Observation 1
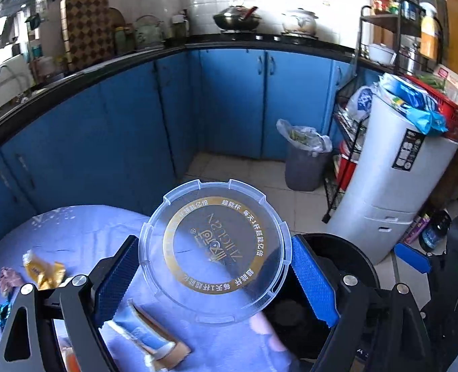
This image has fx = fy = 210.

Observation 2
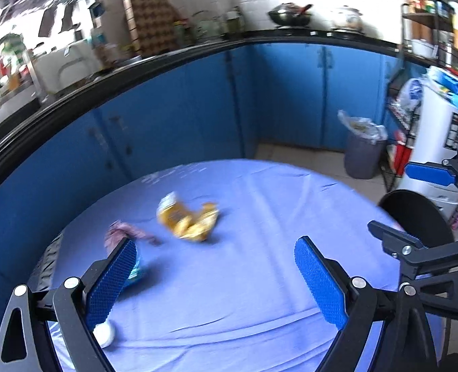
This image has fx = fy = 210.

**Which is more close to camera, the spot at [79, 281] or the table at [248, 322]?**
the spot at [79, 281]

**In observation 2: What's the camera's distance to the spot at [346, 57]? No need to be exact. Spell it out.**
thirty-five inches

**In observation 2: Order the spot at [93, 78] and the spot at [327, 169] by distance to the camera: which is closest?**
the spot at [93, 78]

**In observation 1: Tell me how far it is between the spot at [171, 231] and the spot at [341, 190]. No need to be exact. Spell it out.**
thirty-eight inches

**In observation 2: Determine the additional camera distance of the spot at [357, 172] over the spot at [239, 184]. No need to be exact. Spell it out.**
thirty-one inches

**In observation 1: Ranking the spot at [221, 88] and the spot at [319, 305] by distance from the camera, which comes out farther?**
the spot at [221, 88]

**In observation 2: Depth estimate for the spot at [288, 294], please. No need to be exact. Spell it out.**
seven inches

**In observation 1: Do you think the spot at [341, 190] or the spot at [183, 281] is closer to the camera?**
the spot at [183, 281]

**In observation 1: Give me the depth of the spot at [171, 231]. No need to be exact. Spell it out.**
five inches

